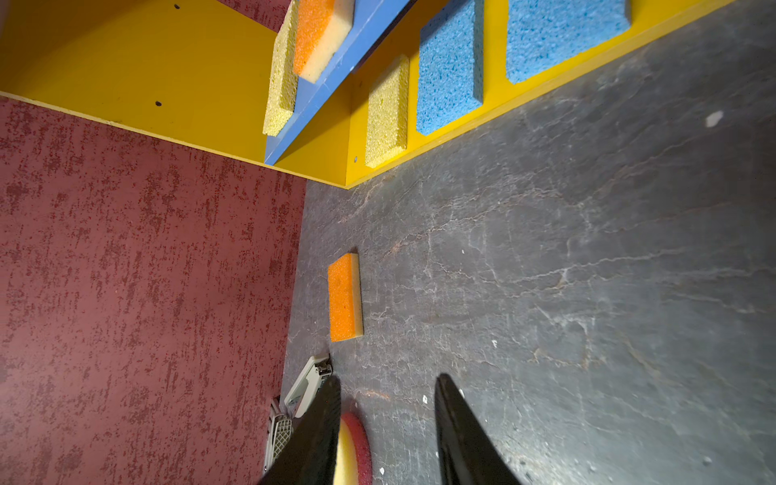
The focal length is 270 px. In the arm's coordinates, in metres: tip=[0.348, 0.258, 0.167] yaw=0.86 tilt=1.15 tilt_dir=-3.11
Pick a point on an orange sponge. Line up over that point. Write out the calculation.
Orange sponge: pixel (344, 297)
Where the gripper would land: (581, 360)
Error right in the picture ≈ -0.290 m
Error up in the picture ≈ 0.052 m
Picture right, in the arm's axes = (cos(yaw), sin(yaw)) = (cos(0.86), sin(0.86)) = (0.652, 0.758)
Picture up, in the arm's axes = (-sin(yaw), cos(yaw)) = (-0.758, 0.652)
Move = error right × picture right + error up × picture up = -0.290 × (0.652, 0.758) + 0.052 × (-0.758, 0.652) = (-0.228, -0.186) m
New position = tip + move = (0.348, 0.258) + (-0.228, -0.186) = (0.120, 0.072) m
Length of the move = √((-0.228)² + (-0.186)²) = 0.294 m
Lined up before the move (within 0.02 m)? 0.294 ≥ 0.02, so no
